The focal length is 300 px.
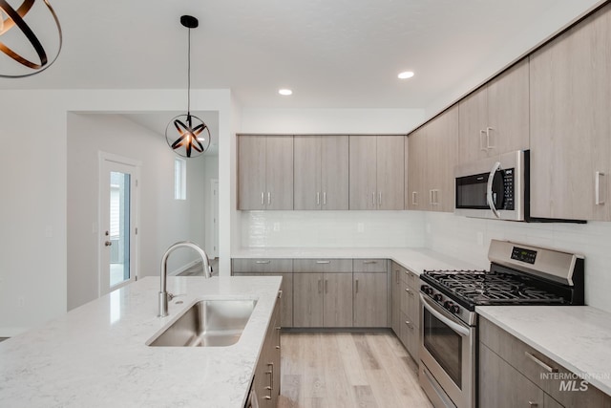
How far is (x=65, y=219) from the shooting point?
3.43m

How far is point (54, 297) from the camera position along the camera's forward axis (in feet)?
11.2

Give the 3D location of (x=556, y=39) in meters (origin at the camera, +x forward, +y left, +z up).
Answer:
(1.53, -1.26, 0.83)

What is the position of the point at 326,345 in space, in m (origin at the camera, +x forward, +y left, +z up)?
(3.20, -0.23, -1.48)

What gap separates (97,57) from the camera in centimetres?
264

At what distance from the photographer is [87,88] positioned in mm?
3361

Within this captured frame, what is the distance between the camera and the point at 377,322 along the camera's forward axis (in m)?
3.44

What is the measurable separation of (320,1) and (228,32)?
0.74m

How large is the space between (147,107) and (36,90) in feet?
4.12

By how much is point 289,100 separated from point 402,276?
241cm

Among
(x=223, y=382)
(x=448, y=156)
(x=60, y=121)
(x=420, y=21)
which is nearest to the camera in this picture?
(x=223, y=382)

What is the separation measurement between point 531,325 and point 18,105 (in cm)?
499

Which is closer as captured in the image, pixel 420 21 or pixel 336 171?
pixel 420 21

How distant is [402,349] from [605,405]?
2.24m

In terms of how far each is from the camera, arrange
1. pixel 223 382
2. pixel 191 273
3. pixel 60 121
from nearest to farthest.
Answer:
pixel 223 382 < pixel 60 121 < pixel 191 273

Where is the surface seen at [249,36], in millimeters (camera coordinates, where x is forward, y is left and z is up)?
(2301, 422, 1262)

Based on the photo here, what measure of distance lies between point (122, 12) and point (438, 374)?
10.7 ft

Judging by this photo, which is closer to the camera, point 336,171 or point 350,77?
point 350,77

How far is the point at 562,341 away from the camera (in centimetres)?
127

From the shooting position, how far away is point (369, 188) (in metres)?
3.77

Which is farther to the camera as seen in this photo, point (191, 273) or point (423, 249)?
point (191, 273)

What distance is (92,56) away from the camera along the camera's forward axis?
2625 mm

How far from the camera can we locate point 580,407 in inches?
43.8
